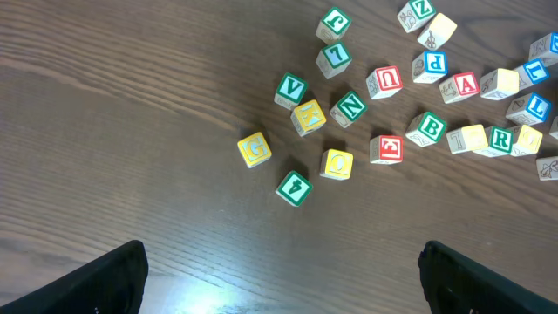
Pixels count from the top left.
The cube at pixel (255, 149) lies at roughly 12.6 in from the camera.
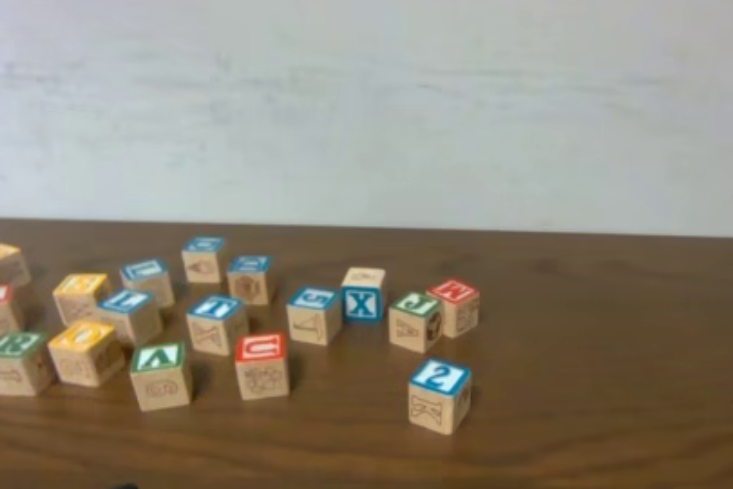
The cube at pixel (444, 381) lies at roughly 13.6 in from the camera.
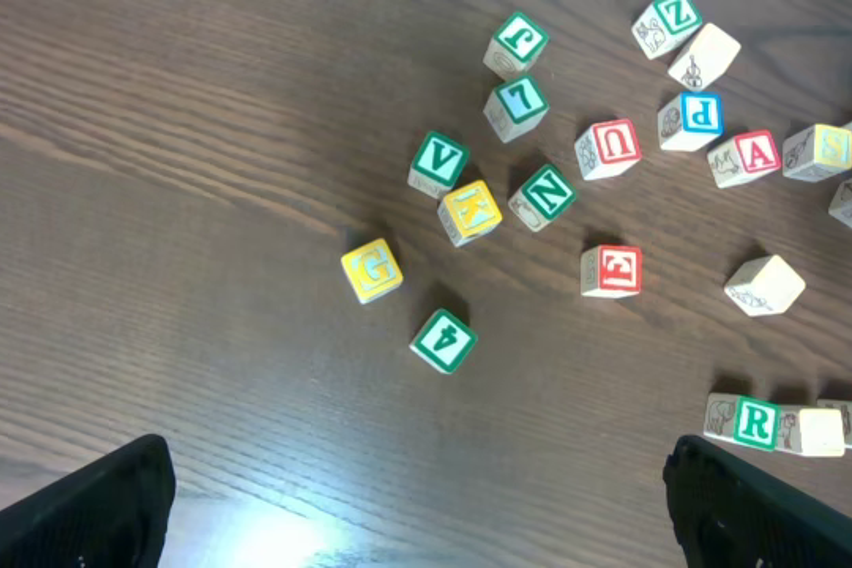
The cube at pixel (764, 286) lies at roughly 13.5 in from the camera.
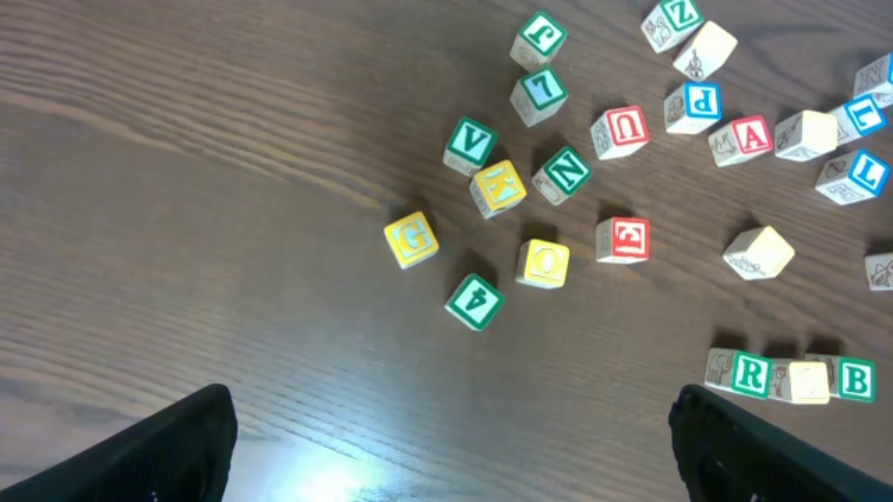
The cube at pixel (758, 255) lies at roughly 13.5 in from the camera.
